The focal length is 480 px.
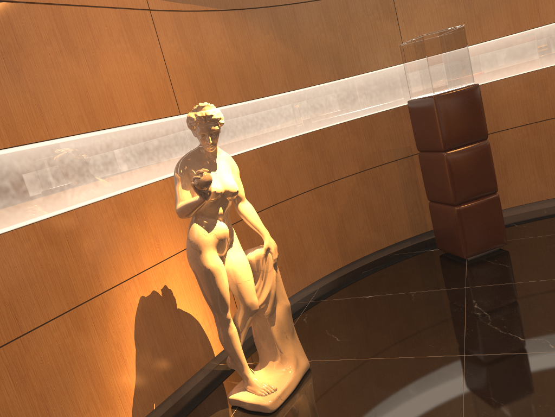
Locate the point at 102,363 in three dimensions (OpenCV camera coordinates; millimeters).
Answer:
(-1008, 890, 2764)

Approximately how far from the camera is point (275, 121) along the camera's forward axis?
426 cm

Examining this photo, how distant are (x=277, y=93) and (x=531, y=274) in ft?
8.38

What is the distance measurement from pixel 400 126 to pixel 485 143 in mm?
942

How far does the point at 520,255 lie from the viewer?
4.13m

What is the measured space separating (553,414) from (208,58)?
3.22m

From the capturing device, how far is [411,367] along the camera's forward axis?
2930 millimetres

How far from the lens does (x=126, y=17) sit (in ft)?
10.5

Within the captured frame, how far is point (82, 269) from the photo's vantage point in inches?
108

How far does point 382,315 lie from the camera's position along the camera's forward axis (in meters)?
3.71

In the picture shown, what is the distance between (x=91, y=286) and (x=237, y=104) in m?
1.94

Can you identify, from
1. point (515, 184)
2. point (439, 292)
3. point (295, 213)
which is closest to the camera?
point (439, 292)

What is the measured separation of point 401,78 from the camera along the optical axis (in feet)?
15.9

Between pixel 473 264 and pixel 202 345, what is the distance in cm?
243

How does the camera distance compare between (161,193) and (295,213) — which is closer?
(161,193)

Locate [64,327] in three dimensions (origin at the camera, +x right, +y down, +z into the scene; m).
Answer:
(-1.16, 0.64, 2.60)

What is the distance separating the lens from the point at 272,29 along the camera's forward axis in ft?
13.9

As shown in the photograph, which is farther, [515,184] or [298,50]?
[515,184]

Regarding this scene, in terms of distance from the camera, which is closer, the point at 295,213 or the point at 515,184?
the point at 295,213

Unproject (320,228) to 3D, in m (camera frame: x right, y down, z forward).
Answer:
(0.40, 0.19, 4.55)

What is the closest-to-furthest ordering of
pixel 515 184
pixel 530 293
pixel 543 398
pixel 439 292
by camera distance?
pixel 543 398
pixel 530 293
pixel 439 292
pixel 515 184

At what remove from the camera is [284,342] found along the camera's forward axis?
10.1ft

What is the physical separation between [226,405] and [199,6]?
293 centimetres
